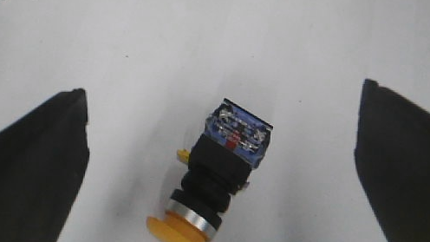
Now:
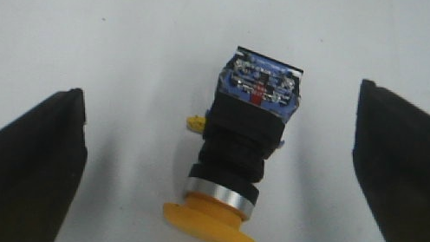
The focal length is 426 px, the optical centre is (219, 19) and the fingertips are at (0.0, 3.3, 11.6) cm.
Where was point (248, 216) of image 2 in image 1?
[211, 238]
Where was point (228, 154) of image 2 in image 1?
[201, 186]
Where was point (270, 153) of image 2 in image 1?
[237, 190]
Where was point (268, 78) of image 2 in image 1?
[243, 129]
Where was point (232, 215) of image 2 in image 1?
[198, 236]
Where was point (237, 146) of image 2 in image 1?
[210, 180]
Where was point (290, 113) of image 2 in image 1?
[257, 160]
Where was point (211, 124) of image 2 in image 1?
[192, 159]
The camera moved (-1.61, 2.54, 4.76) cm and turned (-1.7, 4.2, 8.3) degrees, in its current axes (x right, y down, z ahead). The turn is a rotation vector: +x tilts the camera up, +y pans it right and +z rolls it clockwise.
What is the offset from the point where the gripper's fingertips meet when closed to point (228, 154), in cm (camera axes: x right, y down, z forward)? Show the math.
Same point in image 1: (201, 186)
Lens distortion: small
Without the rotation = (201, 186) rotated by (1.7, -4.2, -8.3) degrees = (193, 175)
Shift in x = 193 - 228 = -35 px
Pixels from centre = 193 - 219 = -26 px
Depth = (focal length * move right - pixels from centre * move ahead) / shift = (426 * (-1.61) - (-26) * 4.76) / (-35) = (-685.86 - (-123.76)) / (-35) = -562.1 / (-35) = 16.1 cm
Right of the camera = (x - centre x) * depth / focal length = (228 - 219) * 16.1 / 426 = 0.3 cm
Down from the camera = (y - centre y) * depth / focal length = (154 - 19) * 16.1 / 426 = 5.1 cm
Offset = (right, down, depth) - fingertips = (0.3, 5.1, 16.1) - (0.0, 3.3, 11.6) = (0.3, 1.8, 4.5) cm
Is that point where the fingertips would close? no
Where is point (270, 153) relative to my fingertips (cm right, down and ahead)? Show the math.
Same point in image 1: (237, 190)
Lens distortion: small
Without the rotation = (237, 190) rotated by (1.7, -4.2, -8.3) degrees = (229, 173)
Shift in x = 229 - 270 = -41 px
Pixels from centre = 229 - 219 = 10 px
Depth = (focal length * move right - pixels from centre * move ahead) / shift = (426 * (-1.61) - 10 * 4.76) / (-41) = (-685.86 - 47.6) / (-41) = -733.46 / (-41) = 17.9 cm
Right of the camera = (x - centre x) * depth / focal length = (270 - 219) * 17.9 / 426 = 2.1 cm
Down from the camera = (y - centre y) * depth / focal length = (153 - 19) * 17.9 / 426 = 5.6 cm
Offset = (right, down, depth) - fingertips = (2.1, 5.6, 17.9) - (0.0, 3.3, 11.6) = (2.1, 2.3, 6.3) cm
Is that point where the fingertips would close? no
